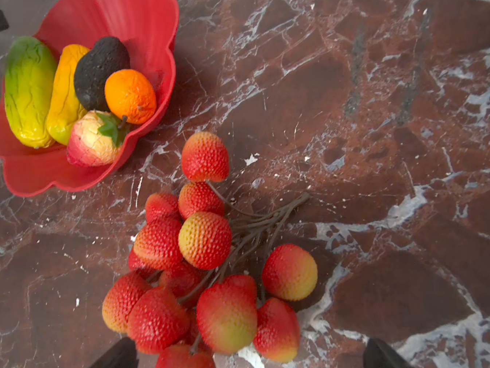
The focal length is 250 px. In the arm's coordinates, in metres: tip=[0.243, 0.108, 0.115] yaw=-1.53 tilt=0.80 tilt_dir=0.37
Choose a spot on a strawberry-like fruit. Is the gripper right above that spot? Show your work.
Strawberry-like fruit: pixel (289, 275)
Going straight down, the gripper lands at: (280, 321)
Gap right in the image ≈ 0.007 m
Gap up in the image ≈ 0.028 m
Image right, in the arm's axes = (cos(yaw), sin(yaw)) = (cos(-1.53), sin(-1.53)) = (0.041, -0.999)
Image up, in the arm's axes = (-sin(yaw), cos(yaw)) = (0.999, 0.041)
Move = gap right × image right + gap up × image up = 0.007 × (0.041, -0.999) + 0.028 × (0.999, 0.041) = (0.028, -0.006) m
Target = tip + move = (0.243, 0.108) + (0.028, -0.006) = (0.271, 0.102) m
Distance to move = √(0.028² + (-0.006)²) = 0.029 m
Lined up (within 0.02 m)? 0.029 ≥ 0.02, so no
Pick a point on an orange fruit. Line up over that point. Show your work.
Orange fruit: pixel (131, 99)
Going straight down, the gripper lands at: (280, 321)
Gap right in the image ≈ -0.139 m
Gap up in the image ≈ 0.187 m
Image right, in the arm's axes = (cos(yaw), sin(yaw)) = (cos(-1.53), sin(-1.53)) = (0.041, -0.999)
Image up, in the arm's axes = (-sin(yaw), cos(yaw)) = (0.999, 0.041)
Move = gap right × image right + gap up × image up = -0.139 × (0.041, -0.999) + 0.187 × (0.999, 0.041) = (0.181, 0.147) m
Target = tip + move = (0.243, 0.108) + (0.181, 0.147) = (0.424, 0.255) m
Distance to move = √(0.181² + 0.147²) = 0.233 m
Already lined up (within 0.02 m)? 0.233 ≥ 0.02, so no
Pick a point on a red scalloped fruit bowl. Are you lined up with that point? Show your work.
Red scalloped fruit bowl: pixel (131, 13)
Going straight down, the gripper lands at: (280, 321)
Gap right in the image ≈ -0.165 m
Gap up in the image ≈ 0.311 m
Image right, in the arm's axes = (cos(yaw), sin(yaw)) = (cos(-1.53), sin(-1.53)) = (0.041, -0.999)
Image up, in the arm's axes = (-sin(yaw), cos(yaw)) = (0.999, 0.041)
Move = gap right × image right + gap up × image up = -0.165 × (0.041, -0.999) + 0.311 × (0.999, 0.041) = (0.304, 0.178) m
Target = tip + move = (0.243, 0.108) + (0.304, 0.178) = (0.547, 0.286) m
Distance to move = √(0.304² + 0.178²) = 0.352 m
Lined up (within 0.02 m)? 0.352 ≥ 0.02, so no
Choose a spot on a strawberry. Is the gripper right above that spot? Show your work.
Strawberry: pixel (204, 155)
Going straight down, the gripper lands at: (280, 321)
Gap right in the image ≈ -0.049 m
Gap up in the image ≈ 0.109 m
Image right, in the arm's axes = (cos(yaw), sin(yaw)) = (cos(-1.53), sin(-1.53)) = (0.041, -0.999)
Image up, in the arm's axes = (-sin(yaw), cos(yaw)) = (0.999, 0.041)
Move = gap right × image right + gap up × image up = -0.049 × (0.041, -0.999) + 0.109 × (0.999, 0.041) = (0.107, 0.053) m
Target = tip + move = (0.243, 0.108) + (0.107, 0.053) = (0.350, 0.161) m
Distance to move = √(0.107² + 0.053²) = 0.119 m
Lined up (within 0.02 m)? 0.119 ≥ 0.02, so no
